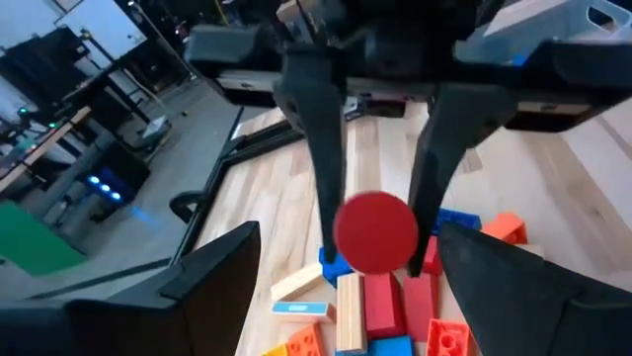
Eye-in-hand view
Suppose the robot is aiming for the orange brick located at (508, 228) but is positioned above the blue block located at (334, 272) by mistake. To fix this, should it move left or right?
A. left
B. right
B. right
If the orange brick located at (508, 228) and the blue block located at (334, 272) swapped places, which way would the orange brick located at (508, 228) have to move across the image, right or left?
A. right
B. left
B. left
